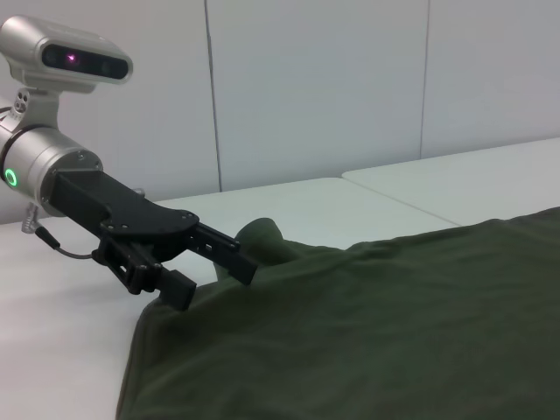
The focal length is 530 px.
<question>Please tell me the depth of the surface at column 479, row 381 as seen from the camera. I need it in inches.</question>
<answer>Approx. 13.8 inches</answer>
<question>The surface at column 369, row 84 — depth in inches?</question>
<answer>Approx. 35.7 inches</answer>
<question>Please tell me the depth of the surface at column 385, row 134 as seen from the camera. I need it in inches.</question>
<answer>Approx. 37.5 inches</answer>
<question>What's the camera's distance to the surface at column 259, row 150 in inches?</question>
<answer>Approx. 34.0 inches</answer>
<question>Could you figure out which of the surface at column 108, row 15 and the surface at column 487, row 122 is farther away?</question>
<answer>The surface at column 487, row 122</answer>
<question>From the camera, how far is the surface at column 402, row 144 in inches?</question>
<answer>Approx. 38.4 inches</answer>
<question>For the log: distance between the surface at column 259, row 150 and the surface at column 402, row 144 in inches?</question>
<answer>Approx. 11.1 inches</answer>
